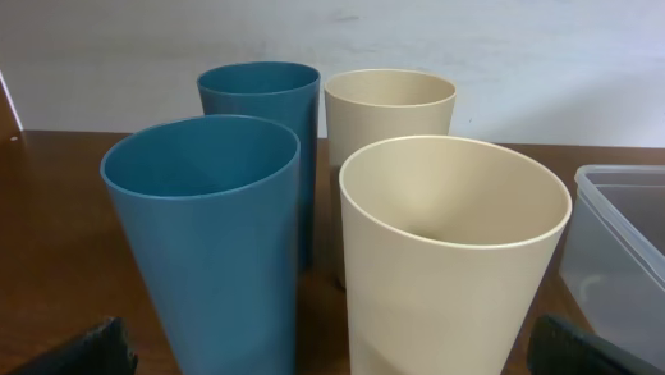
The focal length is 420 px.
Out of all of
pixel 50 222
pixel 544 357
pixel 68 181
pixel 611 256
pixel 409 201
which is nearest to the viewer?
pixel 544 357

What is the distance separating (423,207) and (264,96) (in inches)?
4.83

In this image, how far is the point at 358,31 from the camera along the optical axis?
557 millimetres

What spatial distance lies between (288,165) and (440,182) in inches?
3.24

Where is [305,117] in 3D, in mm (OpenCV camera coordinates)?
(-19, -49, 289)

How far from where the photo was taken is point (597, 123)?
588mm

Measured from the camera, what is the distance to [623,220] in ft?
0.878

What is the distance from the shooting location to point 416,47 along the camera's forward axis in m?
0.561

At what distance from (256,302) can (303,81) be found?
0.605 feet

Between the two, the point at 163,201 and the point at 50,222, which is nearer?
the point at 163,201

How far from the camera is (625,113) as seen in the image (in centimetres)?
57.8

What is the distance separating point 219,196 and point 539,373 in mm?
118

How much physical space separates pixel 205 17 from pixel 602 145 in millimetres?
595

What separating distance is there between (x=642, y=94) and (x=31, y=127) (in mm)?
924

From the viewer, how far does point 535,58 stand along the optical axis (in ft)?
1.817

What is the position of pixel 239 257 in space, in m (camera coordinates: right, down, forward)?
(-0.040, 0.031, 0.180)

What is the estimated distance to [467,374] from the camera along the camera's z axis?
0.540 ft

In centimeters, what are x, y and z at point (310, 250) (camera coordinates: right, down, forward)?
(-2.0, 5.6, 37.3)

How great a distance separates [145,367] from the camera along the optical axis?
28.4 centimetres

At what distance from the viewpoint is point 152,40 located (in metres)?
0.587

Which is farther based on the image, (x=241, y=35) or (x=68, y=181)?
(x=241, y=35)

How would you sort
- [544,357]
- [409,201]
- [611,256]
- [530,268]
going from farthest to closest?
1. [611,256]
2. [409,201]
3. [530,268]
4. [544,357]

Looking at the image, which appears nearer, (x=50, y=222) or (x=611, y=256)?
(x=611, y=256)
